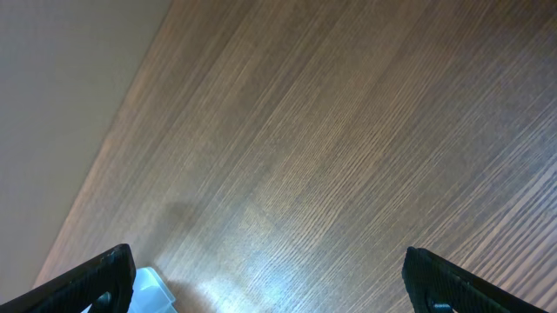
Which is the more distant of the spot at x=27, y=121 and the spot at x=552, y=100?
My answer is the spot at x=27, y=121.
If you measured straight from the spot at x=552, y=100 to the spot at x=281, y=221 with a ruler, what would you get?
Just about 292 mm.
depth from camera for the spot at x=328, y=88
Its depth is about 334 mm.
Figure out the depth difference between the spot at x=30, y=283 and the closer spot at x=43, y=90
Roughly 164 mm farther from the camera.
